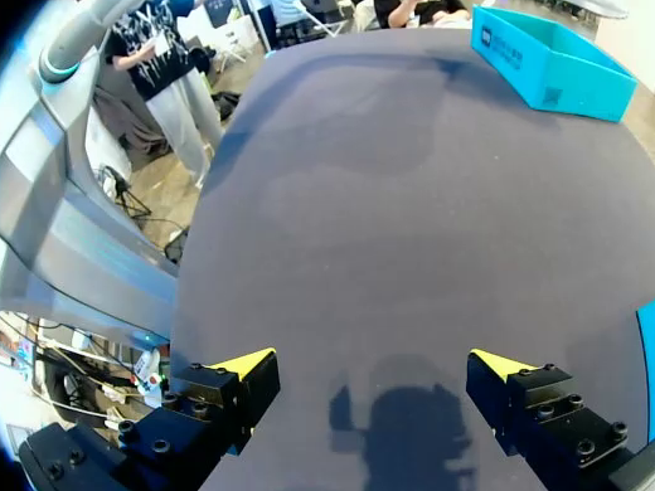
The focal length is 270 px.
Looking at this photo, is pixel 562,389 or pixel 261,385 farther from where the picture was taken?
pixel 261,385
Let me know the depth of pixel 577,174.
0.264 m
So how far away from us is pixel 446,239 in this picture?
0.280 m
What distance separates pixel 183,305 from pixel 256,340?
0.142 m
Do you think pixel 221,259 or pixel 256,340 is closer to the camera?
pixel 256,340
What is the depth value of pixel 183,305?
0.341 m
How far apart are pixel 577,174 and pixel 261,385 in real space, point to point?
0.477 m
Estimate the true distance between pixel 446,239 and pixel 562,389.
0.246 m
